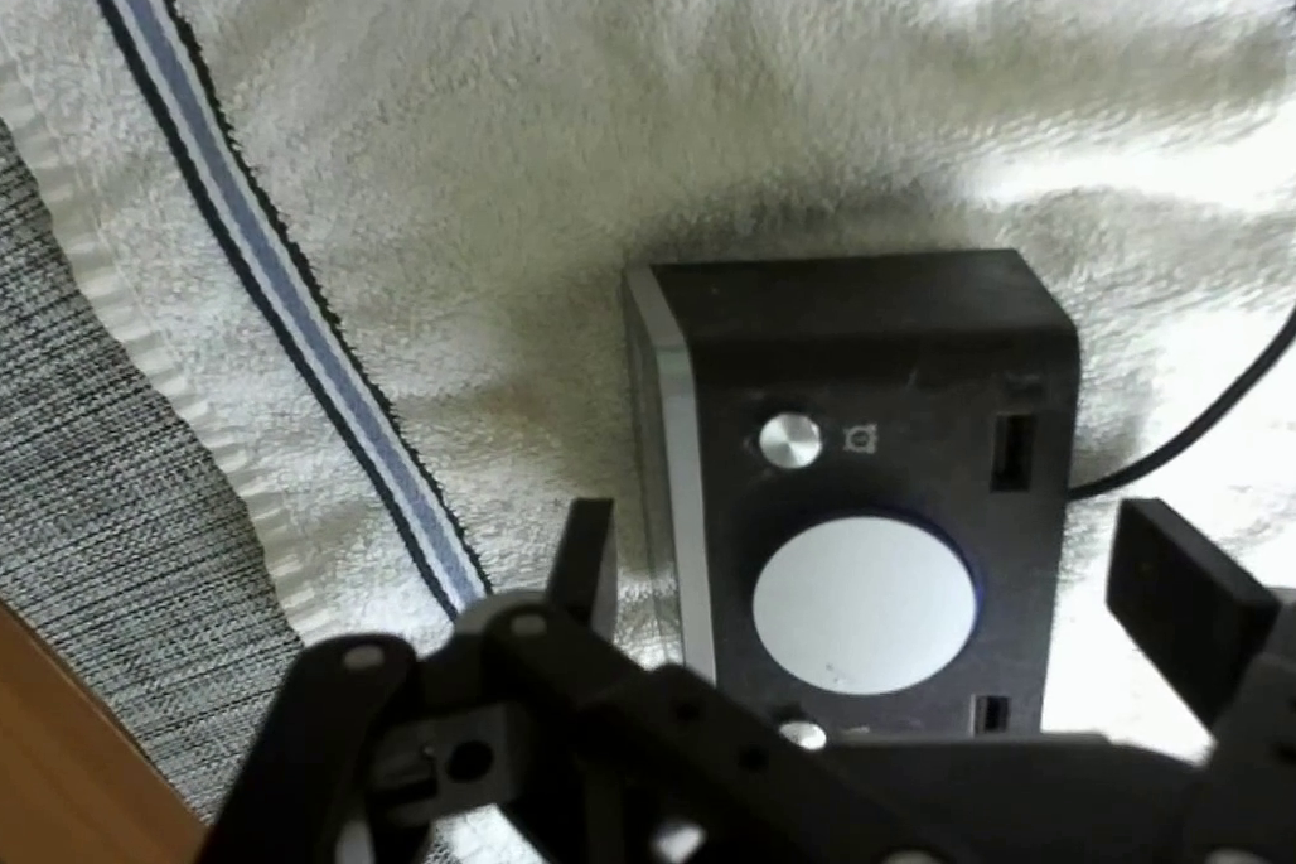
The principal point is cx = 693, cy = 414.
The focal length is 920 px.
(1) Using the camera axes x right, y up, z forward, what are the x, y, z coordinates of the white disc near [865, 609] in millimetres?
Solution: (32, -36, 172)
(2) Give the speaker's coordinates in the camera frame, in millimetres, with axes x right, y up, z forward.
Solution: (28, 6, 155)
